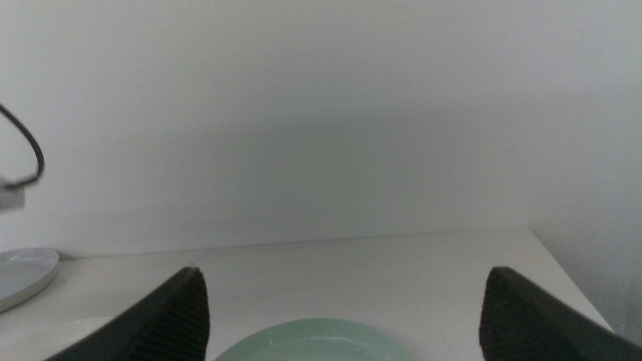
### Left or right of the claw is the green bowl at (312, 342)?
Left

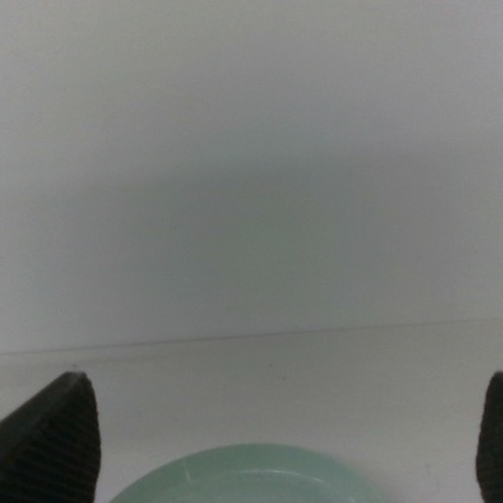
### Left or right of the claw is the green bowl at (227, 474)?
Left

